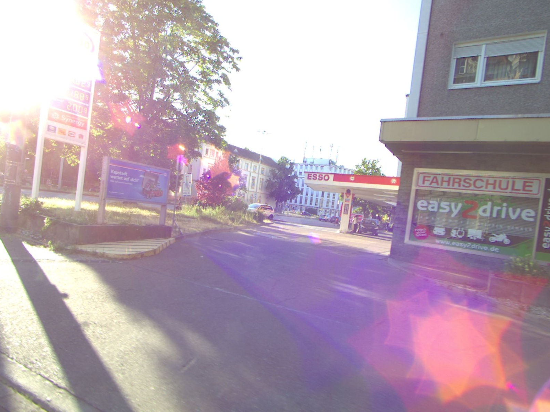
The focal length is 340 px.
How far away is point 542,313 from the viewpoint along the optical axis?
603 cm

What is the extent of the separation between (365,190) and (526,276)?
20.9 meters

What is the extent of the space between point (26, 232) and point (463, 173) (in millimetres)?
11916

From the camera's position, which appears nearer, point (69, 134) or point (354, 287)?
point (354, 287)

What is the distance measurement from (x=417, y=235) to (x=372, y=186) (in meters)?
14.5

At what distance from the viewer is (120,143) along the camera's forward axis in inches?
725

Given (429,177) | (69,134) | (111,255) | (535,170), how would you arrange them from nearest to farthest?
(111,255) → (535,170) → (429,177) → (69,134)

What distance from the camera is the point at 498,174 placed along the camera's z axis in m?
10.2

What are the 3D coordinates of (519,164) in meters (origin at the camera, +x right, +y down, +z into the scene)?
(6.88, -1.12, 9.99)

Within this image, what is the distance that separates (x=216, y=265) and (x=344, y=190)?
22.8 meters

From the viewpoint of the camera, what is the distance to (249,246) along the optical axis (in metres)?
10.3

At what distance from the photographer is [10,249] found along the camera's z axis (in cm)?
608

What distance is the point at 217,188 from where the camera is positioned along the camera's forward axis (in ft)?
76.5

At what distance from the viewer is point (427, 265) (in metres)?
10.9

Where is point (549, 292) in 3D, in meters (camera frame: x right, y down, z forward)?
(5.06, 1.54, 6.49)

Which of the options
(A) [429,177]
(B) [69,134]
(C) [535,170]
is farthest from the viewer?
(B) [69,134]

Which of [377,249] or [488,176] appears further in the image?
[377,249]

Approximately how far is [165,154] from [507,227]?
15.7 m

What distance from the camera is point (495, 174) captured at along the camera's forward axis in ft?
33.5

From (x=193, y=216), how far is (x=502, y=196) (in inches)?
555

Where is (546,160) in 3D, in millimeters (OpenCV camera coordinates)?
(7396, -1188, 9699)

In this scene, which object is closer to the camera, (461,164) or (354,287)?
(354,287)

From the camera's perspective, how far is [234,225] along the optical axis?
57.5 feet
